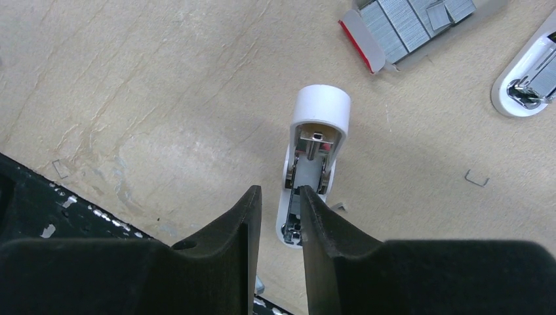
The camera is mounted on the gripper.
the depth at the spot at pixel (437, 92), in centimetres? It's about 16.2 centimetres away.
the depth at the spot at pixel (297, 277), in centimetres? It's about 19.2 centimetres away.
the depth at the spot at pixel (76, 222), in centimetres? It's about 19.7 centimetres away.
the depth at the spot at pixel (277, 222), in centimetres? It's about 17.7 centimetres away.
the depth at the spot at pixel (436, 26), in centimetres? It's about 14.9 centimetres away.
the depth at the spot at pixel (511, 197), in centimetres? It's about 16.8 centimetres away.
